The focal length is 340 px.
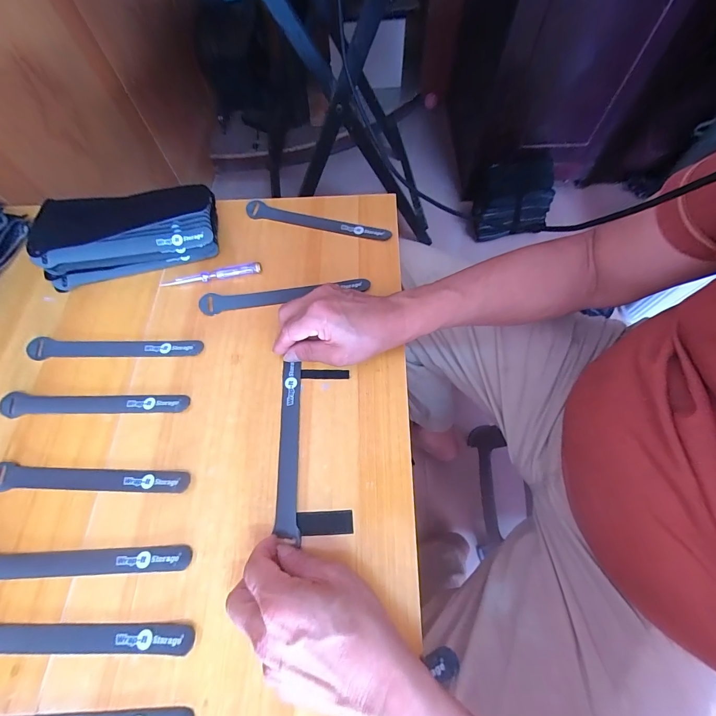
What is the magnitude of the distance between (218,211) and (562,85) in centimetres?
99.7

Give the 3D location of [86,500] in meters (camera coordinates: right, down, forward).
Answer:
(-0.257, 0.134, 0.322)

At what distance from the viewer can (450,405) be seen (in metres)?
0.626

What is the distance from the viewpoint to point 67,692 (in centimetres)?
26.5

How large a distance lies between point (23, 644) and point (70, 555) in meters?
0.065

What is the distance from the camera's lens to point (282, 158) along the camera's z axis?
1.193 m

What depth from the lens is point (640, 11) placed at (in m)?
0.767

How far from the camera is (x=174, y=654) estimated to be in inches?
10.60

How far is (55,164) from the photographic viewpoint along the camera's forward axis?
1.951ft

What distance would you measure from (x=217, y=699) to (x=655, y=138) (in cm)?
159.3

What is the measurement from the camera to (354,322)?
0.317m

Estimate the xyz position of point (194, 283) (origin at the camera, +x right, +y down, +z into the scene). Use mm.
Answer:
(-199, -91, 415)

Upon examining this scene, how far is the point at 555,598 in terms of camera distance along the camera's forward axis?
0.331 meters

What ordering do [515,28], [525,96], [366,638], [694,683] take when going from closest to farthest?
[366,638] < [694,683] < [515,28] < [525,96]

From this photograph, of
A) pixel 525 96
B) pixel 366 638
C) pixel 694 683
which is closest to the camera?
pixel 366 638

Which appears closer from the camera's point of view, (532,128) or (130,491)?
(130,491)

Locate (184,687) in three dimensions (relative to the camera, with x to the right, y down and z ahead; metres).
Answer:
(-0.134, 0.255, 0.264)

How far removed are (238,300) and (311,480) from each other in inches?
8.77

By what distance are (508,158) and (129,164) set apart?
1020 mm

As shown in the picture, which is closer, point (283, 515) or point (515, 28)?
point (283, 515)

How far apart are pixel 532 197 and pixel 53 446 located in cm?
119.4

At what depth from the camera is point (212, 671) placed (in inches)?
10.55

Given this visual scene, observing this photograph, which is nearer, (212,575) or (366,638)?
(366,638)
